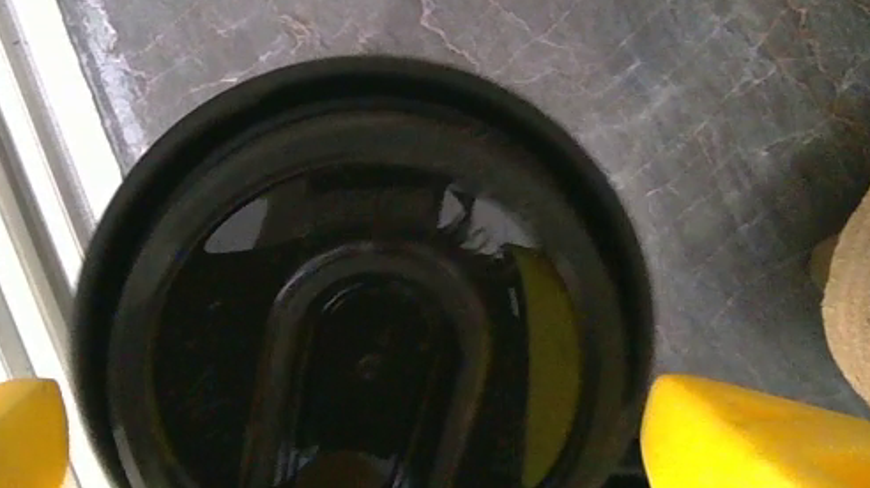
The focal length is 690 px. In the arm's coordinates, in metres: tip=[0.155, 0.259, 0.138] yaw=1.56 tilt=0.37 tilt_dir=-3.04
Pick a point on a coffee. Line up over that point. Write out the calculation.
Coffee: at (363, 313)
Going straight down, the gripper lands at: (356, 391)
Error right in the picture ≈ 0.001 m
Error up in the picture ≈ 0.012 m
Picture right, in the arm's axes = (cos(yaw), sin(yaw)) = (cos(1.56), sin(1.56)) = (0.011, 1.000)
Picture up, in the arm's axes = (-sin(yaw), cos(yaw)) = (-1.000, 0.011)
Move = error right * picture right + error up * picture up = 0.001 * (0.011, 1.000) + 0.012 * (-1.000, 0.011) = (-0.012, 0.001) m
Goal = tip + move = (0.155, 0.259) + (-0.012, 0.001) = (0.143, 0.260) m
Distance to move = sqrt((-0.012)^2 + 0.001^2) = 0.012 m
Already lined up (within 0.02 m)? 0.012 < 0.02, so yes
